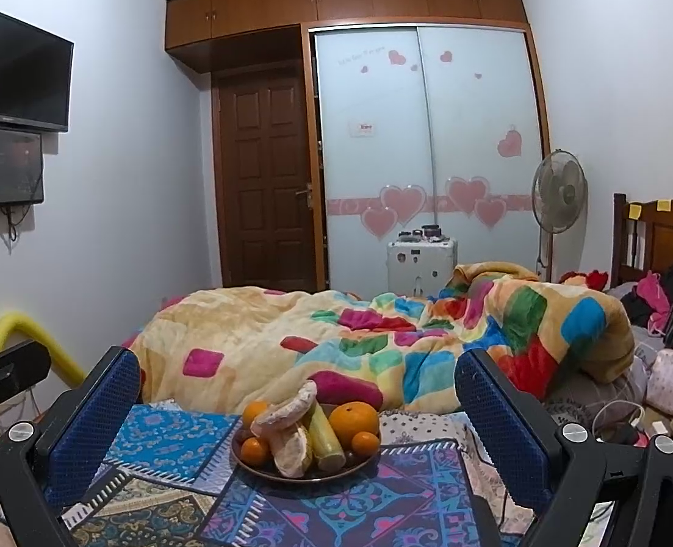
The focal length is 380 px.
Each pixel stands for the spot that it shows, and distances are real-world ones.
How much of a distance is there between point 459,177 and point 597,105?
977 millimetres

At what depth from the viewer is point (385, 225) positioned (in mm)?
2284

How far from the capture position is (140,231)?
6.603 feet

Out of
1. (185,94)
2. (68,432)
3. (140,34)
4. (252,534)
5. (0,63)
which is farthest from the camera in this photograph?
(185,94)

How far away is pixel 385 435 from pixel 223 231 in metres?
2.748

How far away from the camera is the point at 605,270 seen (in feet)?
5.143

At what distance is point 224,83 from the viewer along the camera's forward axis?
2747 millimetres

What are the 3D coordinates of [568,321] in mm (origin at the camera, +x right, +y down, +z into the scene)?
(468, 101, 650)

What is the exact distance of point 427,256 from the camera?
191.1cm

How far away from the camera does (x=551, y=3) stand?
59.92 inches

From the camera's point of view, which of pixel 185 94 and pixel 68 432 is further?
pixel 185 94

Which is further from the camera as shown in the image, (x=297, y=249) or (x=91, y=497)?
(x=297, y=249)

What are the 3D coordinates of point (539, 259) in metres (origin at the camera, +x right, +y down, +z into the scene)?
(1.235, -0.066, 2.060)

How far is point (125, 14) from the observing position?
1599 millimetres

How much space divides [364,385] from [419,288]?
4.259 feet

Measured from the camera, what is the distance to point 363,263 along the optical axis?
2.336 meters

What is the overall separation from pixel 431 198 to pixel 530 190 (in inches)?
26.37

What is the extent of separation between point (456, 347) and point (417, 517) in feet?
1.841

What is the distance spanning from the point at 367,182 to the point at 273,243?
1033 mm

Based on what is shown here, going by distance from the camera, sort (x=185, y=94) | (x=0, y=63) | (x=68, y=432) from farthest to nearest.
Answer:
(x=185, y=94), (x=0, y=63), (x=68, y=432)

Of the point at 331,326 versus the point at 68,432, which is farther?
the point at 331,326

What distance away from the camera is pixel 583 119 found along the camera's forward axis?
158.6 centimetres

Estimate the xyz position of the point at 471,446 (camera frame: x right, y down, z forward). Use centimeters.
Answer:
(19.1, 24.0, 46.1)
